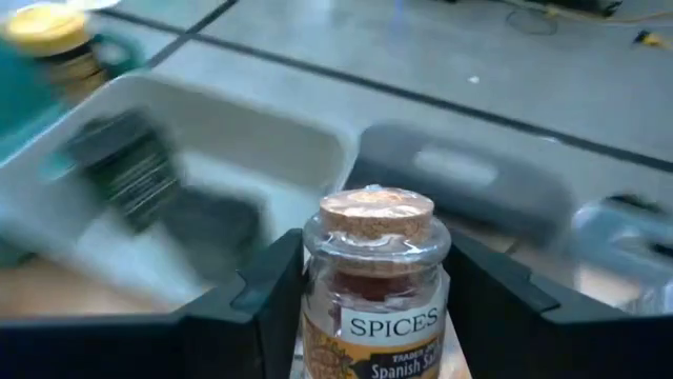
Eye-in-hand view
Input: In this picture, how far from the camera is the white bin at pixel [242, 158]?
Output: about 307 millimeters
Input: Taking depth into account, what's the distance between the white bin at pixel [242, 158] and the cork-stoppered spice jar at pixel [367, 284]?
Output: about 249 millimeters
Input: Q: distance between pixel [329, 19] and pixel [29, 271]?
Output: about 2218 millimeters
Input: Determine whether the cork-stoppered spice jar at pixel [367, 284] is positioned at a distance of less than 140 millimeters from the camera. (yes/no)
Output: yes
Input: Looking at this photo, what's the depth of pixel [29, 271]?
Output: about 247 millimeters
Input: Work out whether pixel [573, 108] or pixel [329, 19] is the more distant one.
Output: pixel [329, 19]
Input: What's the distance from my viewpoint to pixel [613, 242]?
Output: about 214 millimeters
